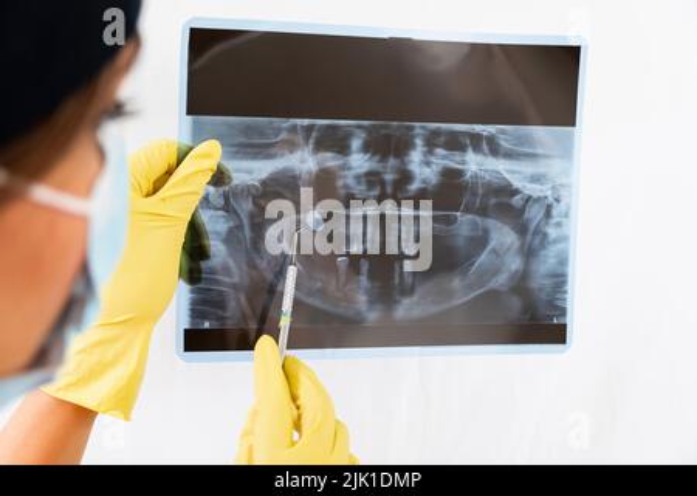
depth from camera for the yellow latex glove near [138, 281]
approx. 24.9 inches
How far is it from the yellow latex glove near [138, 281] over to the spot at pixel [473, 106]?
approx. 9.0 inches
Estimate the real-world distance between the spot at pixel [513, 76] and the spot at pixel [659, 123].
approx. 4.0 inches
Given 60 inches, is the spot at pixel [473, 106] nearer the camera than that? Write 1 for yes and 0 for no.
1
What distance is the spot at pixel [660, 341] from the camera at?
approx. 27.4 inches
Along the viewing direction, how far away is the spot at pixel [513, 76]?
approx. 26.4 inches
What is the depth value of the spot at pixel [659, 123]?
approx. 27.1 inches
